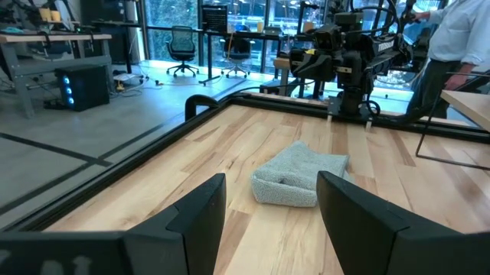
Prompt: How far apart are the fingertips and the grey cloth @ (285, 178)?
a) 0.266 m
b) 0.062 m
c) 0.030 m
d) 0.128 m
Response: a

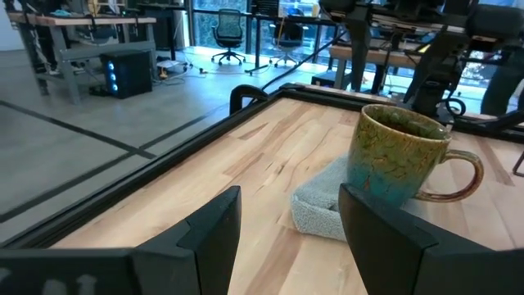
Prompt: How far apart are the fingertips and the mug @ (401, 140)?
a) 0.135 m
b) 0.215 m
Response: b

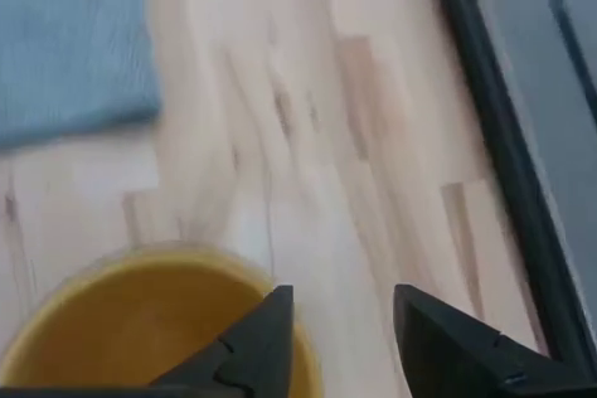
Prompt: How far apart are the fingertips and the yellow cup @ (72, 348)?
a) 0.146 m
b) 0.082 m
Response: b

